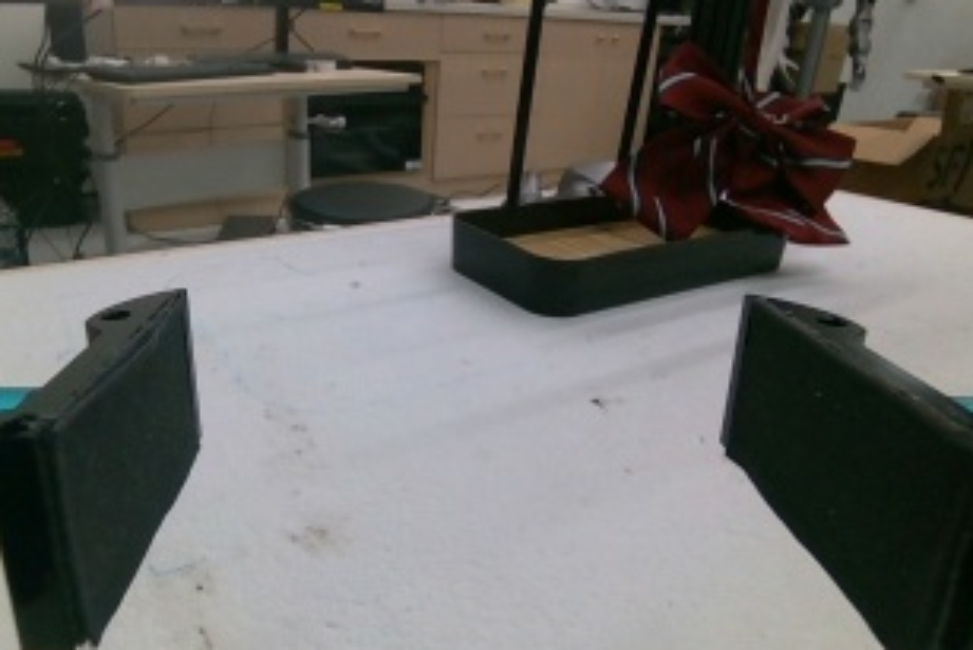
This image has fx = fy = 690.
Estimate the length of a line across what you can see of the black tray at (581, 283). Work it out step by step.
Actual size: about 19.3 cm
Edge pixels: (454, 269), (779, 236)
Size in pixels = sqrt((779 - 454)^2 + (269 - 236)^2) = 327 px
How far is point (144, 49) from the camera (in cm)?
229.4
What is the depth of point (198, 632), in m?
0.162
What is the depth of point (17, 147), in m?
2.386
